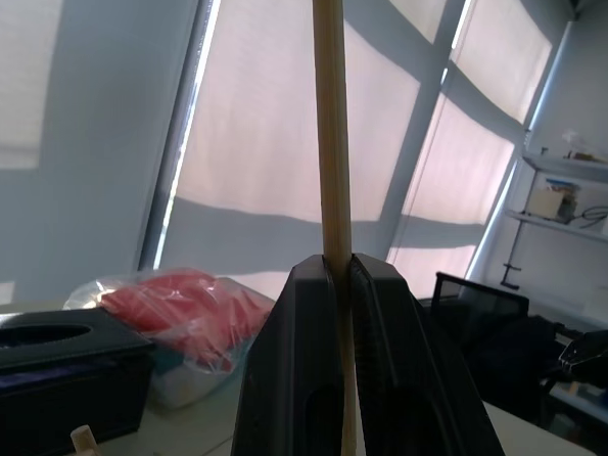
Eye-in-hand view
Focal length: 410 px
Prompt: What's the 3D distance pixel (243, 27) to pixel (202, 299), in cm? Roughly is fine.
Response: 83 cm

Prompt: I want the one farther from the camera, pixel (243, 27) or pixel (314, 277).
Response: pixel (243, 27)

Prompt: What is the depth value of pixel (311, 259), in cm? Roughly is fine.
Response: 9 cm

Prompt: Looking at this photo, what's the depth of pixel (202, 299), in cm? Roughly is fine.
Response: 54 cm

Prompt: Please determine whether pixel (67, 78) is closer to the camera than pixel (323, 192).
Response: no

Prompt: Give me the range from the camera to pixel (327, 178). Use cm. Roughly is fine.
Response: 9 cm

